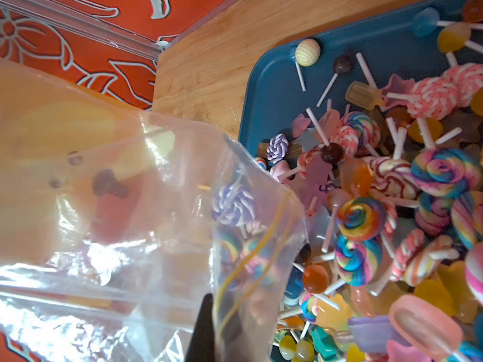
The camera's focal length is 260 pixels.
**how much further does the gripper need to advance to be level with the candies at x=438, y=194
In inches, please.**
1.6

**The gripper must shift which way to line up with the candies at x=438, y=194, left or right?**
right

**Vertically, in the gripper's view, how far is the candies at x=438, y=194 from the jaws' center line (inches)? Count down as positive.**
-0.7

